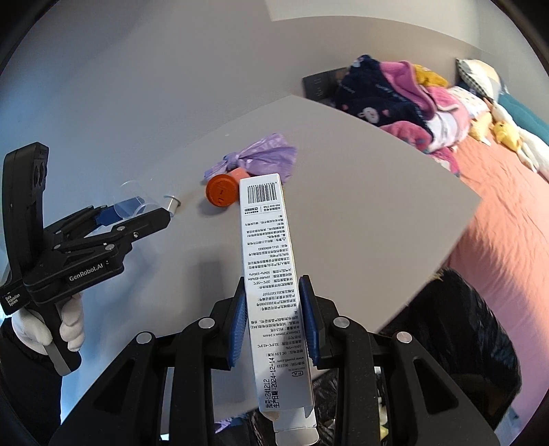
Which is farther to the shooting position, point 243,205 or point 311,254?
point 311,254

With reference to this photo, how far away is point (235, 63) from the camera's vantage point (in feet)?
1.18

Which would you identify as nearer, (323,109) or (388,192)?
(388,192)

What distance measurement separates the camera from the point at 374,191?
0.803 feet

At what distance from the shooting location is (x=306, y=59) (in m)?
0.42

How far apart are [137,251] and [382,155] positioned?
415 mm

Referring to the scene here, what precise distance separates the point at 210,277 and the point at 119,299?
0.17 m

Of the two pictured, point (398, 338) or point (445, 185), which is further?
point (445, 185)

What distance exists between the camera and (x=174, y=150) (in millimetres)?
436

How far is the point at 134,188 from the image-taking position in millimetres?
167

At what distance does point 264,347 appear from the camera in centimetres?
8.9

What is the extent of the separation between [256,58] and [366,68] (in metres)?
0.28

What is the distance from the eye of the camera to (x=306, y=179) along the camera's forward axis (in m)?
0.28

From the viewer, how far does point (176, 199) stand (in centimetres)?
31.3

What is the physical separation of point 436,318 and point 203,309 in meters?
0.39

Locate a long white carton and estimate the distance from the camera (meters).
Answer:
(270, 274), 0.107 meters

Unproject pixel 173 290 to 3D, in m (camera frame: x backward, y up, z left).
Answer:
(-0.234, -0.075, 0.126)

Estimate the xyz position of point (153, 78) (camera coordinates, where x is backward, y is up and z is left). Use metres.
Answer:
(-0.292, 0.314, 0.250)

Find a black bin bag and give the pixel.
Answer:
[456,329]
